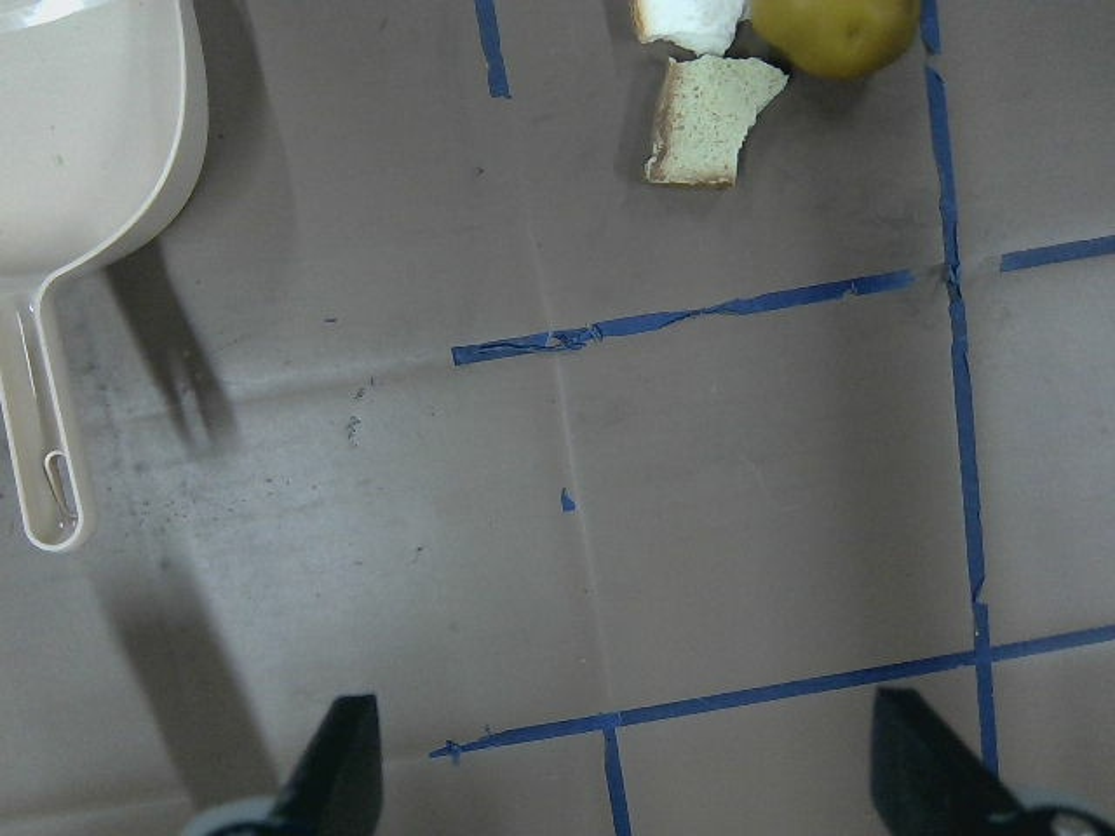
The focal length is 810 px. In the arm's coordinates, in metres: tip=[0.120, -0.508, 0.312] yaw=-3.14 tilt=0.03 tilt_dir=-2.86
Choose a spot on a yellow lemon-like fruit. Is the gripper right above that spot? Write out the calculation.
Yellow lemon-like fruit: pixel (833, 39)
Going straight down, the gripper lands at: (569, 461)
Gap right in the image ≈ 0.132 m
Gap up in the image ≈ 0.215 m
Image right, in the arm's axes = (cos(yaw), sin(yaw)) = (cos(-3.14), sin(-3.14)) = (-1.000, -0.002)
Image up, in the arm's axes = (-sin(yaw), cos(yaw)) = (0.002, -1.000)
Move = gap right · image right + gap up · image up = 0.132 · (-1.000, -0.002) + 0.215 · (0.002, -1.000) = (-0.132, -0.215) m
New position = tip + move = (0.120, -0.508) + (-0.132, -0.215) = (-0.012, -0.723) m
Distance to move = √((-0.132)² + (-0.215)²) = 0.252 m
Lined up (within 0.02 m)? 0.252 ≥ 0.02, so no
